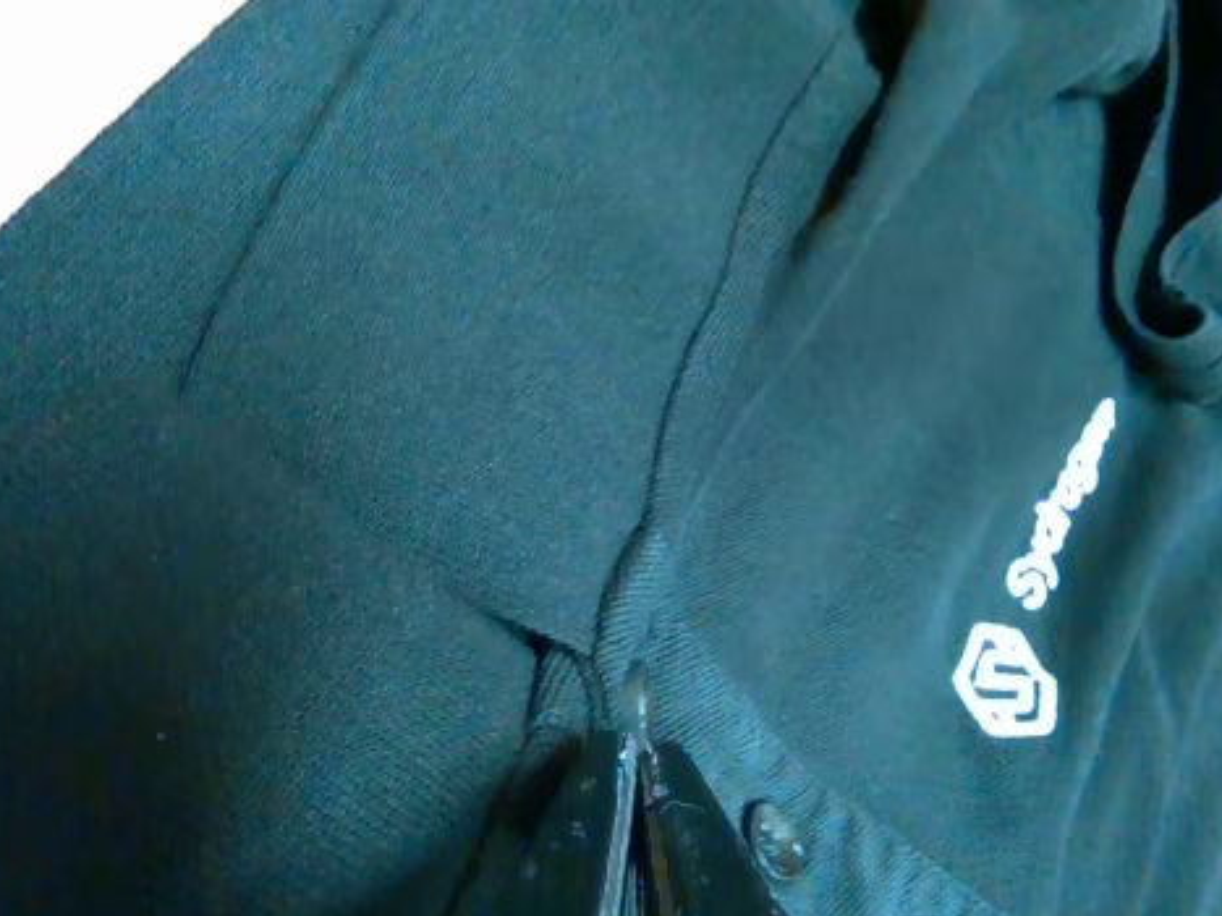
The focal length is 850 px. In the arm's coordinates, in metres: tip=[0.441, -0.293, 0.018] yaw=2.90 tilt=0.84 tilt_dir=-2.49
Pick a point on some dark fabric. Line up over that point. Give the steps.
Dark fabric: pixel (553, 341)
Where the gripper would land: (557, 753)
Gap right in the picture ≈ 0.001 m
Gap up in the picture ≈ 0.058 m
Picture right, in the arm's axes = (cos(yaw), sin(yaw)) = (cos(2.90), sin(2.90)) = (-0.971, 0.239)
Picture up, in the arm's axes = (-sin(yaw), cos(yaw)) = (-0.239, -0.971)
Move = gap right * picture right + gap up * picture up = 0.001 * (-0.971, 0.239) + 0.058 * (-0.239, -0.971) = (-0.015, -0.056) m
Goal = tip + move = (0.441, -0.293) + (-0.015, -0.056) = (0.426, -0.349) m
Length of the move = sqrt((-0.015)^2 + (-0.056)^2) = 0.058 m
Already lined up (within 0.02 m)? 0.058 >= 0.02, so no
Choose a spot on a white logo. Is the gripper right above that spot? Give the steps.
White logo: pixel (1000, 681)
Where the gripper would land: (557, 753)
Gap right in the picture ≈ 0.107 m
Gap up in the picture ≈ 0.005 m
Picture right, in the arm's axes = (cos(yaw), sin(yaw)) = (cos(2.90), sin(2.90)) = (-0.971, 0.239)
Picture up, in the arm's axes = (-sin(yaw), cos(yaw)) = (-0.239, -0.971)
Move = gap right * picture right + gap up * picture up = 0.107 * (-0.971, 0.239) + 0.005 * (-0.239, -0.971) = (-0.105, 0.021) m
Goal = tip + move = (0.441, -0.293) + (-0.105, 0.021) = (0.336, -0.272) m
Length of the move = sqrt((-0.105)^2 + 0.021^2) = 0.107 m
Lined up (within 0.02 m)? 0.107 >= 0.02, so no
